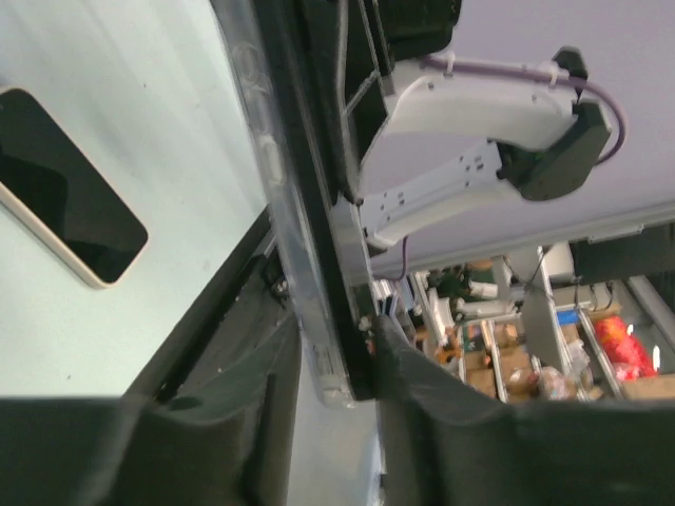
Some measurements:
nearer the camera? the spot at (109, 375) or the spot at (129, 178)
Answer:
spot at (109, 375)
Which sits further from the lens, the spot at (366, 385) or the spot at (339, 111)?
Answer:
spot at (339, 111)
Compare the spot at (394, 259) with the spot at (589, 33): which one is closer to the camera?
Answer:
spot at (589, 33)
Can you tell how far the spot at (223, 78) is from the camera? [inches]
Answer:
22.7
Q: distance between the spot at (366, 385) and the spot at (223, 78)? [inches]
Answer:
23.6
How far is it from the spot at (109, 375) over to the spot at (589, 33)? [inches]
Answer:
33.1
